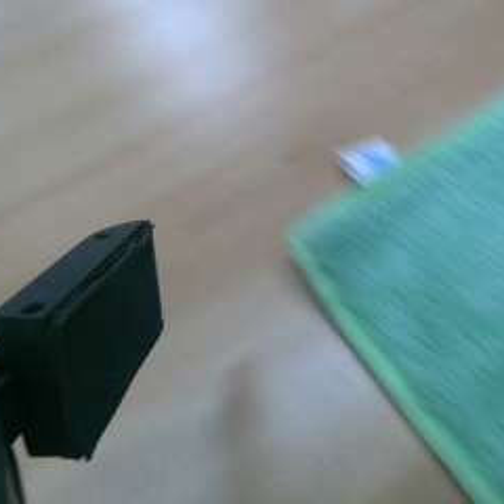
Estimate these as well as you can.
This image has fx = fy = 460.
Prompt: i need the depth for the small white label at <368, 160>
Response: Around 17.6 cm.

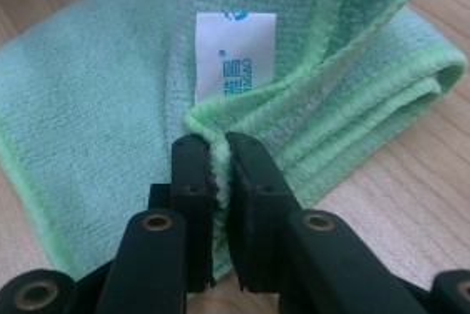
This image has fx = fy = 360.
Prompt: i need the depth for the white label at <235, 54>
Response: Around 9.8 cm.

